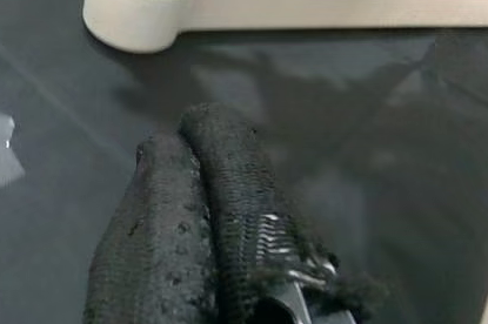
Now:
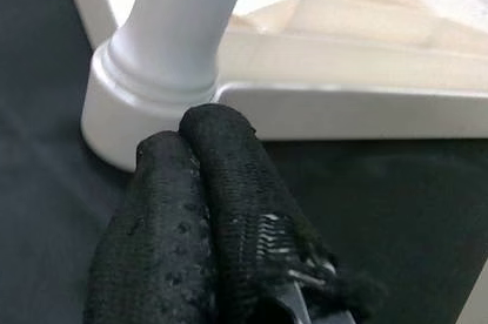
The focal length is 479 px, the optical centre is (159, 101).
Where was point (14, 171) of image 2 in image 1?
[73, 157]
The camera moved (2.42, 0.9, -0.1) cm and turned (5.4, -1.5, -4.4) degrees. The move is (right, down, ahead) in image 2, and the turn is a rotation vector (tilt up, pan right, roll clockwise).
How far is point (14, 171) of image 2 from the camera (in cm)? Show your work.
Same point in image 1: (73, 157)
Lens distortion: small
Corrected for the turn = (73, 157) rotated by (-5.4, 1.5, 4.4) degrees = (79, 197)
Disparity in x = 79 − 14 = 65 px
Pixels from centre = 79 − 159 = -80 px
Depth = (focal length × move right − pixels from centre × move ahead) ÷ disparity = (479 × 2.42 − (-80) × (-0.1)) ÷ 65 = (1159.18 − 8) ÷ 65 = 1151.18 ÷ 65 = 17.7 cm
